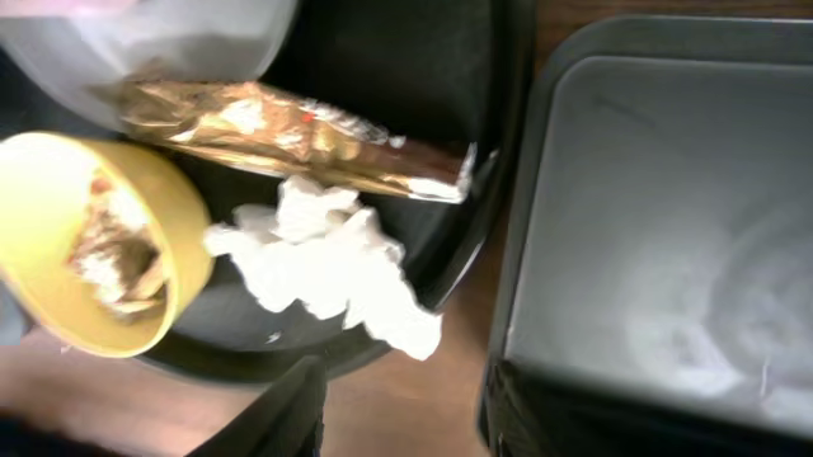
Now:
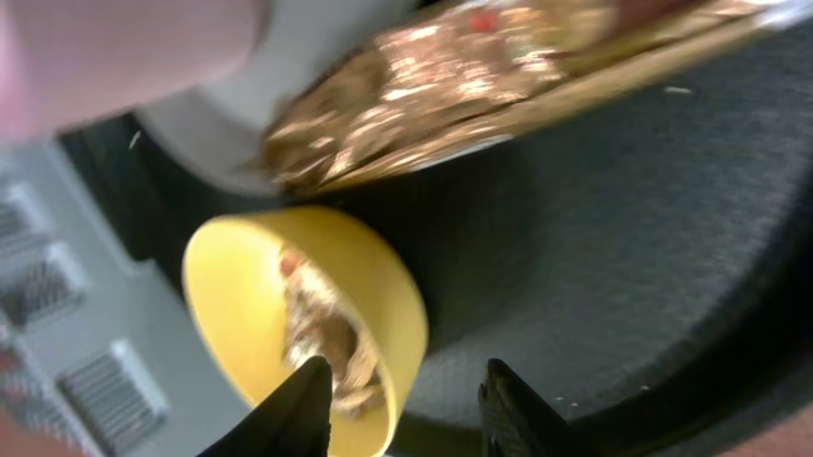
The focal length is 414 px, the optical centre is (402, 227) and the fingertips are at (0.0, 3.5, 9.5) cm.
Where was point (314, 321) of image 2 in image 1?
[113, 238]
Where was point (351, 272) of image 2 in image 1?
[164, 214]
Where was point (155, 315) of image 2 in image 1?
out of view
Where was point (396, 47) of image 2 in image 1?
[259, 98]
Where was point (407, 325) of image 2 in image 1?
[195, 262]
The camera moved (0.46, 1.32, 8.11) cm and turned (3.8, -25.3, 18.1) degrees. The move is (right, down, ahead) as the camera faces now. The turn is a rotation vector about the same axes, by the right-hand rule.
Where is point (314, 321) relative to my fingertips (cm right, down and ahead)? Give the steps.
Same point in image 1: (113, 238)
Lens distortion: small, but the shift is too small to rely on once the turn is undone
Depth ≈ 19.1 cm
Right of the camera = (x − centre x) × depth / focal length = (314 − 402) × 19.1 / 414 = -4.1 cm
Down from the camera = (y − centre y) × depth / focal length = (321 − 227) × 19.1 / 414 = 4.3 cm
From the fingertips = (right, down, depth) − fingertips = (-4.1, 4.3, 19.1) − (0.0, 3.5, 9.5) = (-4.1, 0.8, 9.6) cm
Would the fingertips close on that exact spot? no
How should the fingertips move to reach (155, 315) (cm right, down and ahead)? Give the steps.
Same point in image 1: out of view, so can't triangulate
Depth ≈ 27.8 cm
Right of the camera ≈ -16.8 cm
Down from the camera ≈ 6.0 cm
From the fingertips = (right, down, depth) − fingertips = (-16.8, 6.0, 27.8) − (0.0, 3.5, 9.5) = (-16.8, 2.5, 18.3) cm
Would the fingertips close on that exact spot? no
